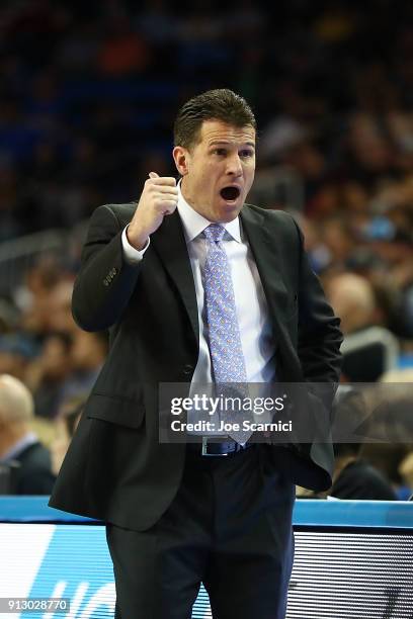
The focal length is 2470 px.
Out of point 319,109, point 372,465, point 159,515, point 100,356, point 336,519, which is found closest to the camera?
point 159,515

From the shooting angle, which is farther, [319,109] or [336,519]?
[319,109]

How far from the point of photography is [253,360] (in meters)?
6.07

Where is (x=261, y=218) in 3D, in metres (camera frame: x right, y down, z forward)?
(0.15, -0.24, 6.50)

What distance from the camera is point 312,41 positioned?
93.2 ft

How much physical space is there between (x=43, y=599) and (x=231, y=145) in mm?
2184

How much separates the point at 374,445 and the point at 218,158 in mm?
4658

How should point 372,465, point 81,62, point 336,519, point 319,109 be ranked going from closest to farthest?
1. point 336,519
2. point 372,465
3. point 319,109
4. point 81,62

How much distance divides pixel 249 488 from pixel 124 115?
2387cm

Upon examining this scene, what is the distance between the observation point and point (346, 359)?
519 inches

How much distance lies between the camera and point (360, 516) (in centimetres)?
740

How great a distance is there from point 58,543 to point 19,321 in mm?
14373

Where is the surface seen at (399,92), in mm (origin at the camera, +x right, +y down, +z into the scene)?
(1939, -2183, 24828)

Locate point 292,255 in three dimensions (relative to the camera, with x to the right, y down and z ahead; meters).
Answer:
(0.22, -0.14, 6.44)

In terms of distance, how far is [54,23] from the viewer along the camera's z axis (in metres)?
31.7

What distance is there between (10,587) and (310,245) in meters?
13.1

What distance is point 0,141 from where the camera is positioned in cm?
3033

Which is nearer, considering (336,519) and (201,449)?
(201,449)

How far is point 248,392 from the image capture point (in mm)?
5949

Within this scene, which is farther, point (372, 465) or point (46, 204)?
point (46, 204)

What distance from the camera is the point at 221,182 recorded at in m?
5.93

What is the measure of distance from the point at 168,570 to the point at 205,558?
232mm

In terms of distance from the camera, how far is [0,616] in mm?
7496
